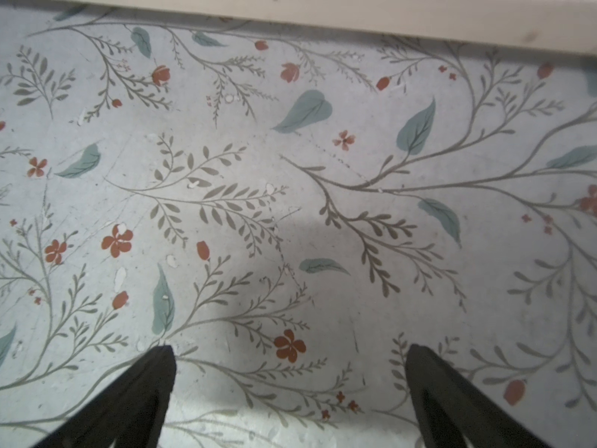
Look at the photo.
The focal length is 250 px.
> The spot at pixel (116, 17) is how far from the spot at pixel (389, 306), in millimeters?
231 millimetres
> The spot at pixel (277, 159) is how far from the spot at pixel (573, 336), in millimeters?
161 millimetres
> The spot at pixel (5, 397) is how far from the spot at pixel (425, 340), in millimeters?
214 millimetres
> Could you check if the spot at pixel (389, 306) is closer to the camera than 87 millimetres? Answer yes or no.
No
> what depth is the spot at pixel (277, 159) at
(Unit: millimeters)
138 millimetres
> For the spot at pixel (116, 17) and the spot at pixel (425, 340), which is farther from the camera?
The spot at pixel (116, 17)
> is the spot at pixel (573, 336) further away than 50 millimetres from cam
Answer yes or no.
Yes
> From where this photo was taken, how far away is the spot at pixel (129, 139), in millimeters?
143 millimetres
